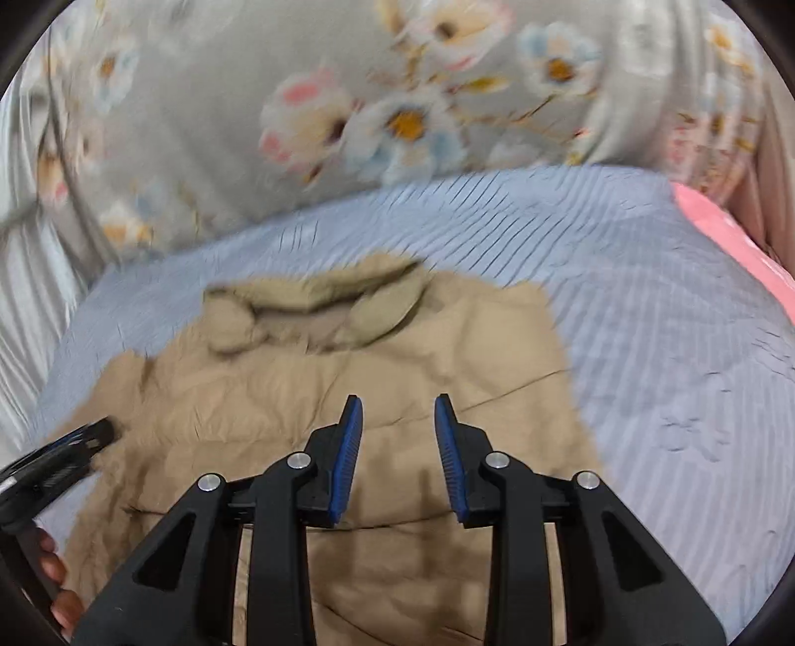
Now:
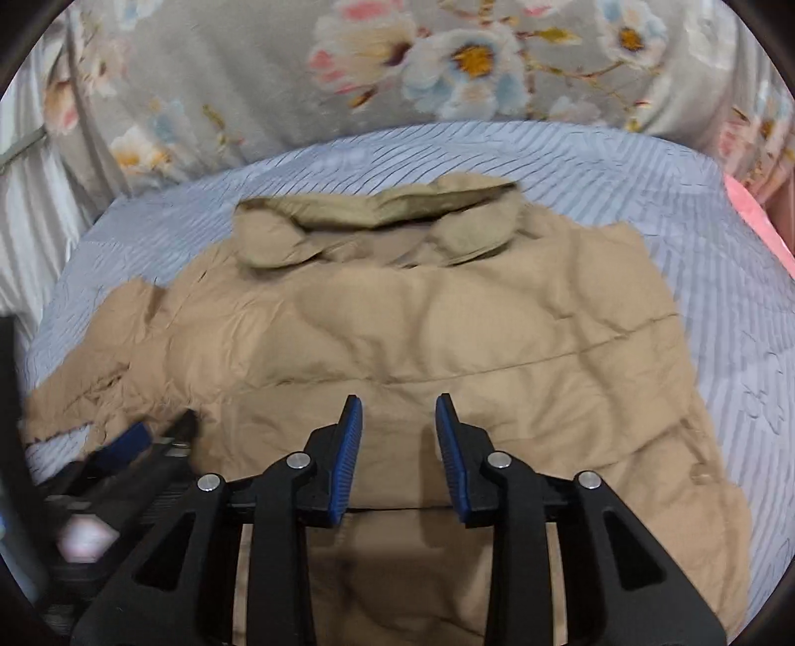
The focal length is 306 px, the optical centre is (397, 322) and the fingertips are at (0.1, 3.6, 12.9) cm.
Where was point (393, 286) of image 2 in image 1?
[312, 369]
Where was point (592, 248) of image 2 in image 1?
[484, 314]
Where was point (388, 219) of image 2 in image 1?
[318, 303]
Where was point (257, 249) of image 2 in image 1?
[219, 333]
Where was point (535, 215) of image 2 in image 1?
[439, 286]
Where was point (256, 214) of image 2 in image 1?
[218, 301]
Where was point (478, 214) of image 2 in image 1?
[382, 296]
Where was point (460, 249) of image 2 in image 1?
[366, 330]
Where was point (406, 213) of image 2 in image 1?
[332, 296]
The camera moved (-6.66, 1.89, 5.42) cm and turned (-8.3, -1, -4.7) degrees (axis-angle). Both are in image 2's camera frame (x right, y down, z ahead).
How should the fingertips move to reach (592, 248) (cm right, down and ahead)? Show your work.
Same point in image 1: (484, 314)
Lens distortion: too large to triangulate
Depth by eye: about 18.5 cm
Right of the camera: about 14.2 cm
Down from the camera: about -5.4 cm
Offset = (right, down, depth) - fingertips = (14.2, -5.4, 18.5) - (0.1, 3.6, 12.9) = (14.1, -9.0, 5.6) cm
Is that point where the fingertips would close? no
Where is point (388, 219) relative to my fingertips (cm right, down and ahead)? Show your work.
Same point in image 1: (318, 303)
Lens distortion: small
Corrected for the turn = (318, 303) rotated by (8.3, 1, 4.7) degrees = (326, 252)
Parallax in x = 326 - 388 = -62 px
Pixels from centre = 326 - 397 = -71 px
Depth = (focal length * move right - pixels from centre * move ahead) / parallax = (306 * (-6.66) - (-71) * 5.42) / (-62) = (-2037.96 - (-384.82)) / (-62) = -1653.14 / (-62) = 26.7 cm
Right of the camera: about -0.8 cm
Down from the camera: about -9.3 cm
Offset = (right, down, depth) - fingertips = (-0.8, -9.3, 26.7) - (0.1, 3.6, 12.9) = (-0.9, -12.9, 13.8) cm
Is that point where the fingertips would close? no
